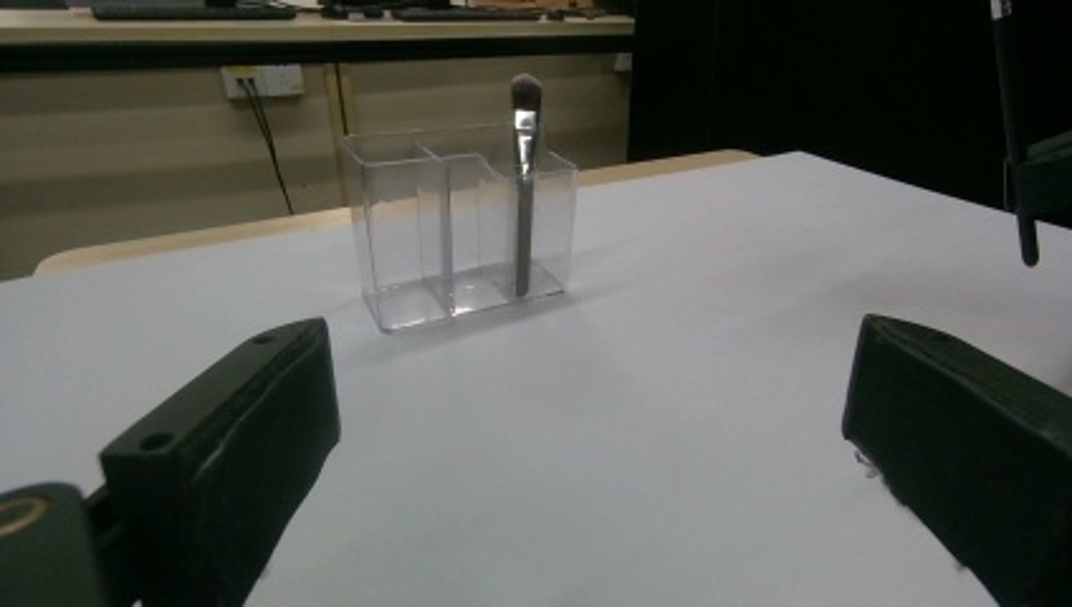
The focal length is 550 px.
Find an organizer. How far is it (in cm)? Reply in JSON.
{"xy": [433, 188], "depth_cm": 28.8}
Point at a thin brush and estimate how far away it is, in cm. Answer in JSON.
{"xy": [527, 89], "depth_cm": 34.8}
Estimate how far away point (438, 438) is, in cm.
24.9
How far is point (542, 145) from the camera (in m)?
0.356
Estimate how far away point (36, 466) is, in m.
0.228
